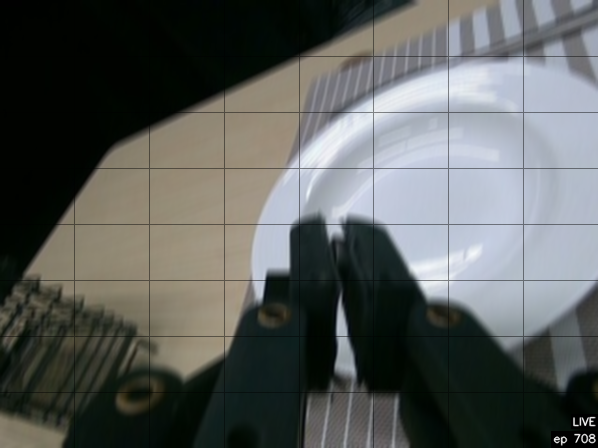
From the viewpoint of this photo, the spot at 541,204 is 20.1 centimeters away.
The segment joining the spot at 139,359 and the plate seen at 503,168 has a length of 30.7 centimeters.
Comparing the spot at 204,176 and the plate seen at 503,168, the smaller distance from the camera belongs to the plate seen at 503,168.
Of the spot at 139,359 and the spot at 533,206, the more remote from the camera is the spot at 139,359.
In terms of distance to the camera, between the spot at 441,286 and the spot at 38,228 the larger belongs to the spot at 38,228.
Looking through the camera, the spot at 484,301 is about 18.0 centimeters away.
